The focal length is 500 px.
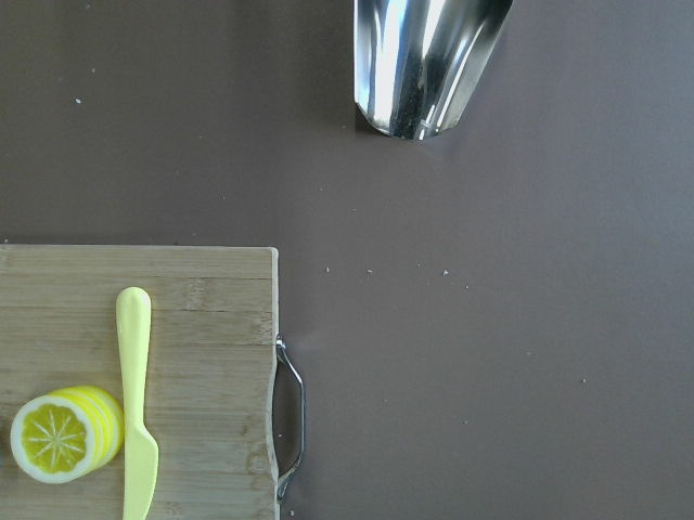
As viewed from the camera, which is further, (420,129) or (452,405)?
(452,405)

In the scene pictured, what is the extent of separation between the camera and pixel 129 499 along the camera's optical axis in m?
0.338

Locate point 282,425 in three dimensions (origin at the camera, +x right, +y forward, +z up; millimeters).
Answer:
(-46, 352, -117)

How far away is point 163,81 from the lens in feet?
1.116

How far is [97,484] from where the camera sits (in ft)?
1.119

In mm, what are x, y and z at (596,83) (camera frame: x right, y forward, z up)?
(164, 331, 115)

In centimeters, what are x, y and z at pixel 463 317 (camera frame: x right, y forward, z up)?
(7.9, 34.5, -4.1)

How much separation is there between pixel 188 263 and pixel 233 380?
0.084m

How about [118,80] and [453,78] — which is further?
[118,80]

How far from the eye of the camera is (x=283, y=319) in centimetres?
34.9

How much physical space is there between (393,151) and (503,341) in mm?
151

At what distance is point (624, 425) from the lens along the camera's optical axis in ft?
1.137

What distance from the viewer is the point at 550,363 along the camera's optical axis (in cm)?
34.5

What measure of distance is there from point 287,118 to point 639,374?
29.7cm

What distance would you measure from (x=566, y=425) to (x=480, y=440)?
0.060m

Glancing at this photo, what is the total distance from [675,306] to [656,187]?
3.20 inches

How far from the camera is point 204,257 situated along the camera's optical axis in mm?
332

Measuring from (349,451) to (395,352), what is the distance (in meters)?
0.078

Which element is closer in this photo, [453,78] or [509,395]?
[453,78]

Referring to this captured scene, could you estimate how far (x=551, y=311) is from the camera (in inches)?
13.49

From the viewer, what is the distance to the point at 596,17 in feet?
1.076
